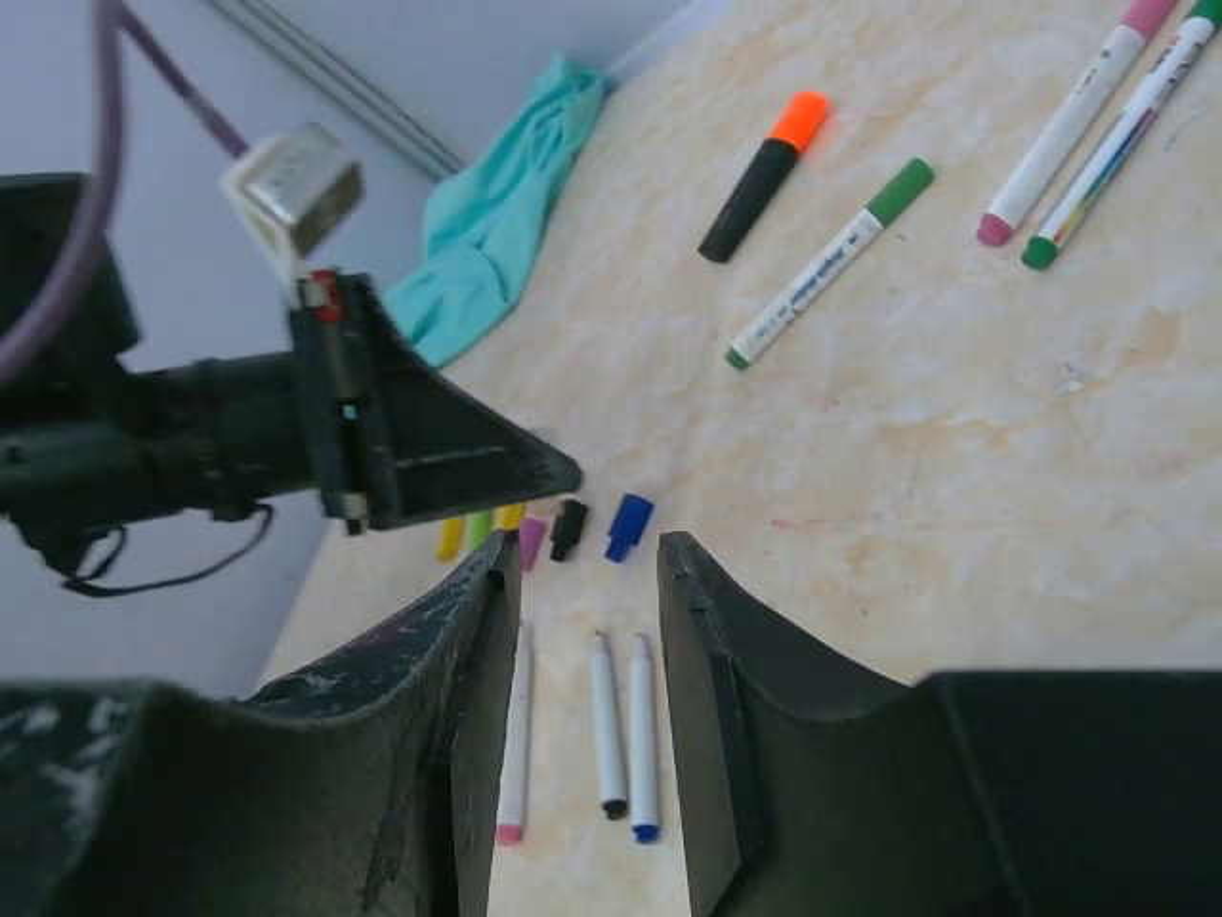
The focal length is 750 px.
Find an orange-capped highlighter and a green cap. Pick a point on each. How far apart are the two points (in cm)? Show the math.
Orange-capped highlighter: at (791, 134), depth ≈ 41.4 cm
Green cap: at (913, 176), depth ≈ 33.1 cm
Offset in the image plane ≈ 6.5 cm
Depth offset = 41.4 - 33.1 = 8.3 cm
Total distance = sqrt(offset in the image plane^2 + depth offset^2) = sqrt(6.5^2 + 8.3^2) = 10.5 cm
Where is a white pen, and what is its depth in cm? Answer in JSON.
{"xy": [613, 793], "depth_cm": 28.9}
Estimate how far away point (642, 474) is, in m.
0.388
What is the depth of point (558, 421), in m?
0.483
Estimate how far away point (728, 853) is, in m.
0.072
